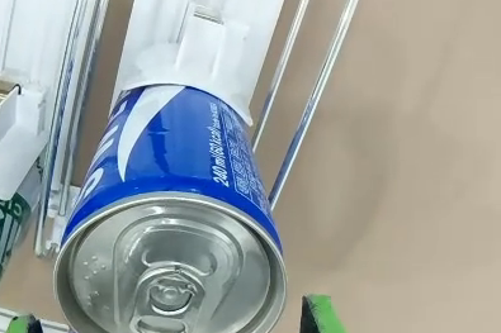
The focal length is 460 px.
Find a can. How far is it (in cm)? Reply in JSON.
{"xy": [171, 269], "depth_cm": 9.5}
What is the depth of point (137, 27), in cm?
19.5
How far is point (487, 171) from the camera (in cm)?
25.2
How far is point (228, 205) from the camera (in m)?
0.092
